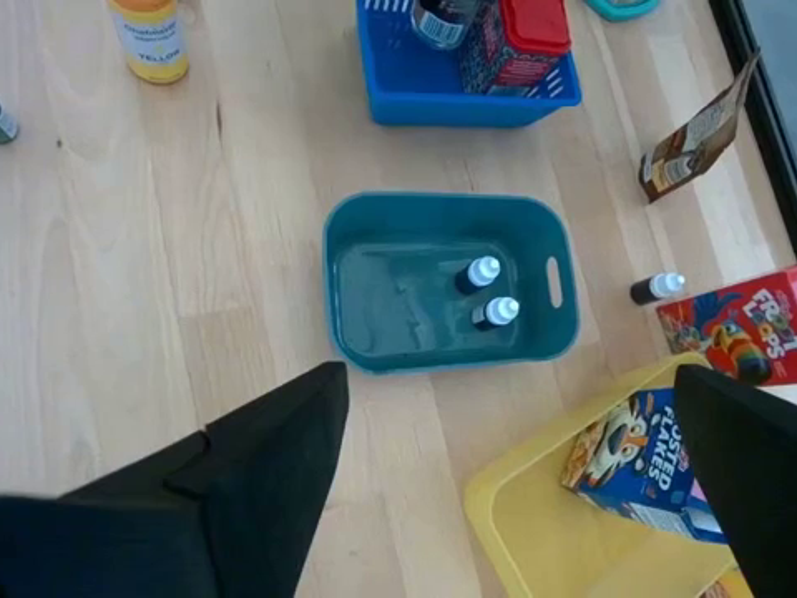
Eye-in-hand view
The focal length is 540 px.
Give the up/down error between the gripper's forward axis and the yellow tray near (565, 548), measured in the wrist camera view. Give it in millimetres. Use a full sentence.
The TCP, moving up or down in the tool frame to center on the yellow tray near (565, 548), needs to go 235 millimeters down.
pointing at the blue basket near (419, 98): required horizontal and vertical move
Give it in millimetres. Use a full sentence.
The sideways and vertical offset from the gripper's axis to the blue basket near (419, 98) is 41 millimeters left and 52 millimeters up.
Is it an upward or downward move in the gripper's image to point at the blue cereal carton near (628, 472)? Use a full sentence.
In my own camera frame, to point at the blue cereal carton near (628, 472) I have to go down.
I need to center on the red carton near (769, 326). Shift left or right? Use a full sentence.
To grasp the red carton near (769, 326), the jaws have to slide right.
What is the fingertip distance to the tiny bottle near (474, 279)? Give it in millimetres. Use a full sentence.
The gap from the gripper tips to the tiny bottle near (474, 279) is around 245 millimeters.
Does the end effector have to travel left to line up with the blue cereal carton near (628, 472)?
no
How far ahead, along the approach direction, is the yellow tray near (565, 548) from the gripper fingers? Give it in millimetres. Use a full sentence.
In the pointing direction, the distance still to close between the jaws and the yellow tray near (565, 548) is 188 millimeters.
Where does the yellow tray near (565, 548) sit, left or right, with respect to the gripper? Use a full sentence.
Compared with the jaws, the yellow tray near (565, 548) is off to the right.
